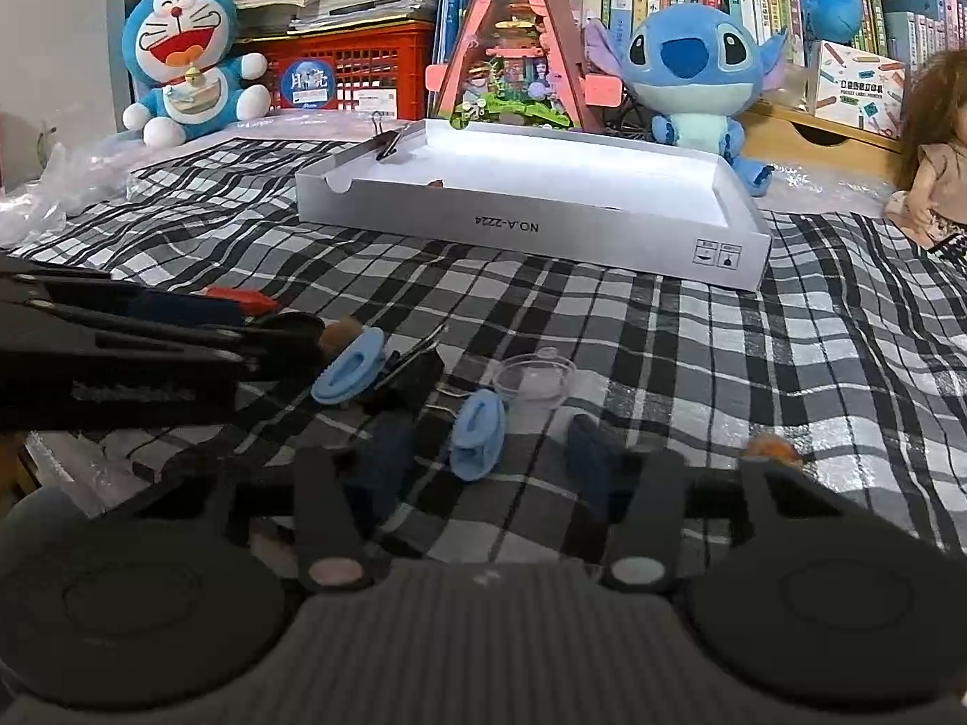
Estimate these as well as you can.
Q: I need the width of the light-blue plastic clip.
Options: 0.04m | 0.02m
A: 0.02m
Q: Which is nearest the camera out of the open white cardboard box and the light-blue plastic clip?
Options: the light-blue plastic clip | the open white cardboard box
A: the light-blue plastic clip
